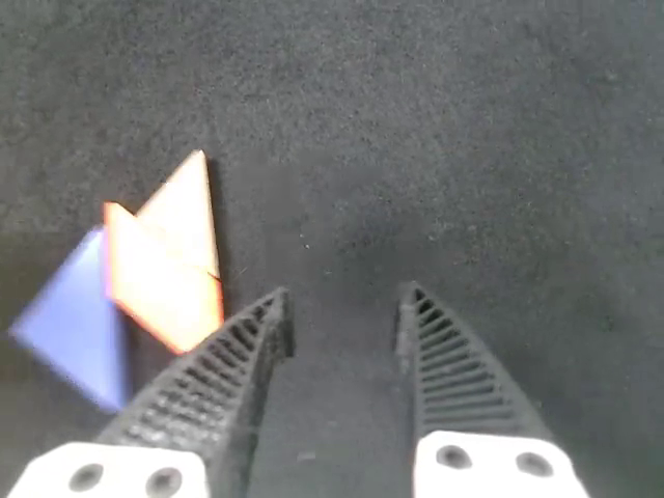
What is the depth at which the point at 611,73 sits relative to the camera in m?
0.19

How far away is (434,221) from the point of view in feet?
0.59

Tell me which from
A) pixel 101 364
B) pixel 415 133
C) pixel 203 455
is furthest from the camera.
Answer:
pixel 415 133

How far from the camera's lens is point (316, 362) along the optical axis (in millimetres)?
171

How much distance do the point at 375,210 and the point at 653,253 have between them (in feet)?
0.35

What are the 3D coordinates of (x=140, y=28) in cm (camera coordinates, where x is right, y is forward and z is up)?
(-7.6, 19.5, 8.8)

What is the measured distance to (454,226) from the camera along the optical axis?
0.18 m

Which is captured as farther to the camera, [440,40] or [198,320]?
[440,40]

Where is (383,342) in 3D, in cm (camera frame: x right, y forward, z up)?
(2.1, 17.2, -3.7)

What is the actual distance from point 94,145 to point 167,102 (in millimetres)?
33

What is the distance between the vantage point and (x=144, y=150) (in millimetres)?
185

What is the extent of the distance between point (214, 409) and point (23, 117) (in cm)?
16.2

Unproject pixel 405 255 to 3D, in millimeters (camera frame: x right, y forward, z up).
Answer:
(30, 177, -5)

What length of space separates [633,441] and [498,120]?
127 millimetres

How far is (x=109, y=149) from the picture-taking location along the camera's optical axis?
7.30 inches

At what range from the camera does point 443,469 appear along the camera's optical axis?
0.07 meters

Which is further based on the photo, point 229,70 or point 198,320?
point 229,70

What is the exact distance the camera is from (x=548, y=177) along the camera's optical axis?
0.600 feet

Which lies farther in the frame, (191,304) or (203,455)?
(191,304)

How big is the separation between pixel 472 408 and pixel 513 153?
126 mm

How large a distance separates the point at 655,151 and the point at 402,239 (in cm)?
10.6

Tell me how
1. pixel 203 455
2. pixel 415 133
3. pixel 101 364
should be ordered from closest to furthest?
pixel 203 455 → pixel 101 364 → pixel 415 133

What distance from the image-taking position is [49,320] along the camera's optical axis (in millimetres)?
165
